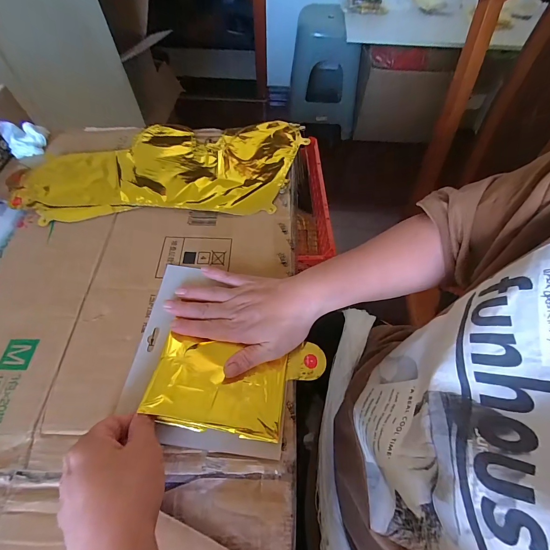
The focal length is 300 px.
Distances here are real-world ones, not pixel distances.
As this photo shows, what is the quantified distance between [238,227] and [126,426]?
0.869ft

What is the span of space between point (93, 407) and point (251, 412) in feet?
0.51

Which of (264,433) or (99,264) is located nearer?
(264,433)

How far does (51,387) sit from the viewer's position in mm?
306

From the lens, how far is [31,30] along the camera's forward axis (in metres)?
1.01

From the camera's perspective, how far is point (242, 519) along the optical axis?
10.15 inches

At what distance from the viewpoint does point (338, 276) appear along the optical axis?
320 millimetres

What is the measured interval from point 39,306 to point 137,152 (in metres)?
0.28

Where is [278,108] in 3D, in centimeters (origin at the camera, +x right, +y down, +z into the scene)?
(2.1, -101.3, 184.3)

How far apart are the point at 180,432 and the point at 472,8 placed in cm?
237.5

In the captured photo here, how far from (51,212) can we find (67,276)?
11.8cm

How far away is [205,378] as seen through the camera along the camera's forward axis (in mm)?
306

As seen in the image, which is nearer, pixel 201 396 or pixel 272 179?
pixel 201 396

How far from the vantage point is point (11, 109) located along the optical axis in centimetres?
50.7

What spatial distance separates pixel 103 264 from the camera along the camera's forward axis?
38.6 cm

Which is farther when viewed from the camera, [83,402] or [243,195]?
[243,195]

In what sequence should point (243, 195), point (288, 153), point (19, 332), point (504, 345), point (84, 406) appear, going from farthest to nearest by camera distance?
point (288, 153)
point (243, 195)
point (19, 332)
point (84, 406)
point (504, 345)

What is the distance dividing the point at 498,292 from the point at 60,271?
0.46 meters

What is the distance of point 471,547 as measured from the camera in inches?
6.69

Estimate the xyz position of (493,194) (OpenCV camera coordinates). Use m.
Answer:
(0.204, -0.075, 0.283)

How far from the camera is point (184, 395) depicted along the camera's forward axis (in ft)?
0.95

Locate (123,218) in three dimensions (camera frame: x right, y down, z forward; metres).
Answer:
(-0.212, -0.079, 0.423)

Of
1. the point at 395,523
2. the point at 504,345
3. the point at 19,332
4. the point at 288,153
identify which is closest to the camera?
the point at 504,345
